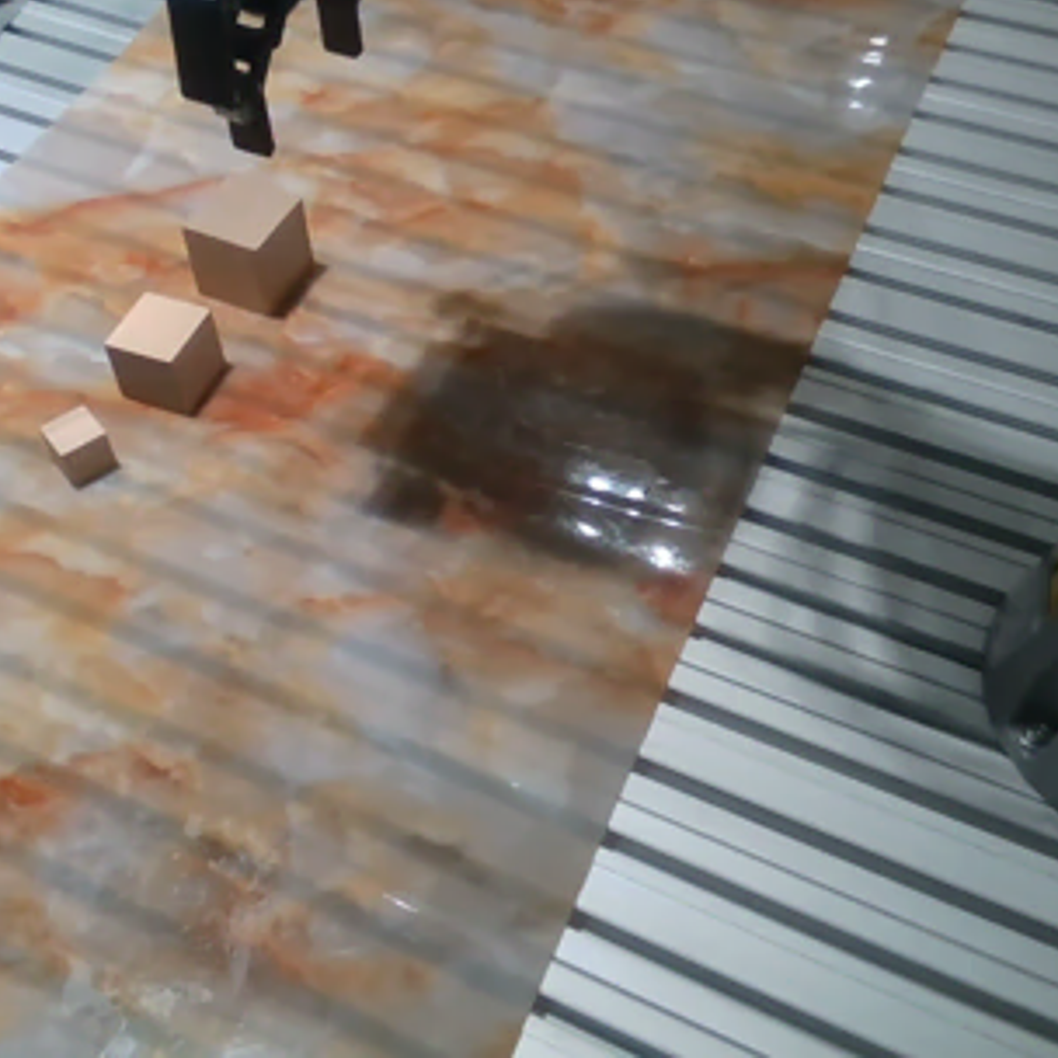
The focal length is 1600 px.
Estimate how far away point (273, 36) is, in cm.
76.1
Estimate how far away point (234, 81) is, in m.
0.751
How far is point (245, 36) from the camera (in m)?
0.763
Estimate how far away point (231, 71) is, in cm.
74.5
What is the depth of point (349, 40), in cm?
85.1
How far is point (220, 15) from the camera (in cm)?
72.4
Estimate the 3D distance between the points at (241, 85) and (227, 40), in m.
0.034
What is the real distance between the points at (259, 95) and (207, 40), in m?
0.051
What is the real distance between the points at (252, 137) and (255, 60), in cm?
4.3
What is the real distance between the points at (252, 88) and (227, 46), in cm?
3.3
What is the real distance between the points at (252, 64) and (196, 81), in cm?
2.8
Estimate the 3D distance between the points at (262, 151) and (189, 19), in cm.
8.9
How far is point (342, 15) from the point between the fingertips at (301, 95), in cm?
4.9
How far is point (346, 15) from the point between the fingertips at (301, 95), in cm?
4.9
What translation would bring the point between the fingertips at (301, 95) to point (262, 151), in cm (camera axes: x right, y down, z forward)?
-1.5, 3.5, -3.3
